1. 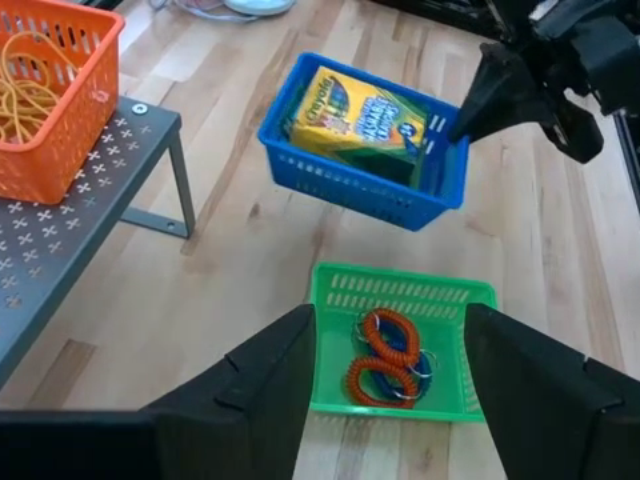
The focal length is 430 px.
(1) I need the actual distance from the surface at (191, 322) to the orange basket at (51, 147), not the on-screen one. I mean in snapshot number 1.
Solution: 185 mm
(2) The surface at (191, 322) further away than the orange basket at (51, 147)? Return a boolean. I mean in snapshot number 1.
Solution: true
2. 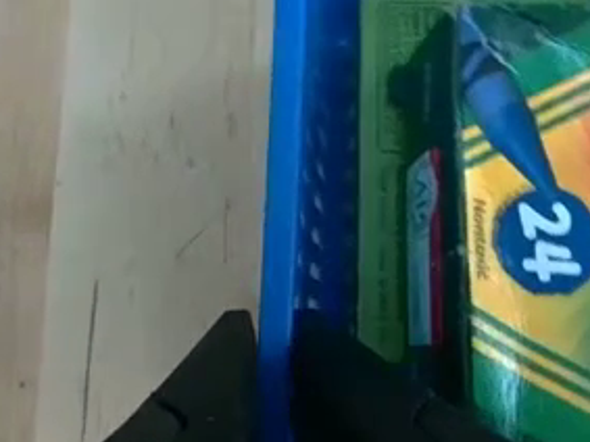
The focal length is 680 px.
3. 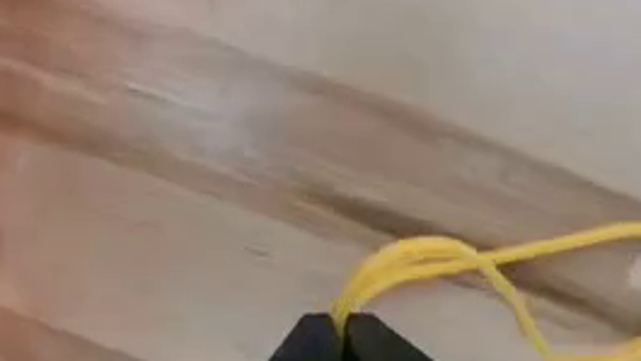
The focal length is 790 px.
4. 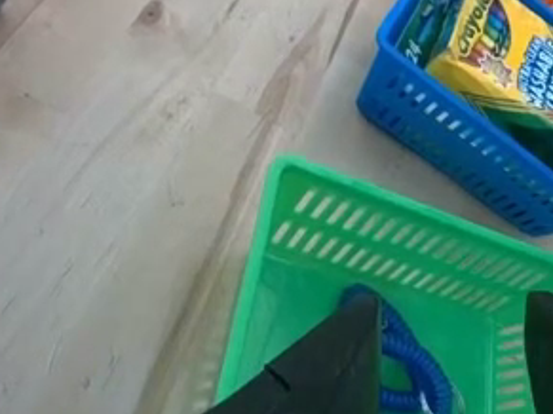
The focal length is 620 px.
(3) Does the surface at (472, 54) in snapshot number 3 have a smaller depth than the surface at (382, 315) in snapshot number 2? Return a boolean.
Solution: false
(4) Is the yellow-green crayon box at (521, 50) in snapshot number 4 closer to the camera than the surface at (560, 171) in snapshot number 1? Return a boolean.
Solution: true
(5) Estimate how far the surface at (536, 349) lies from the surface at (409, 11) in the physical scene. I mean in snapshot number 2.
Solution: 62 mm
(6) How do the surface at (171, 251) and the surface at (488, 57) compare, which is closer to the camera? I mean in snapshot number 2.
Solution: the surface at (488, 57)
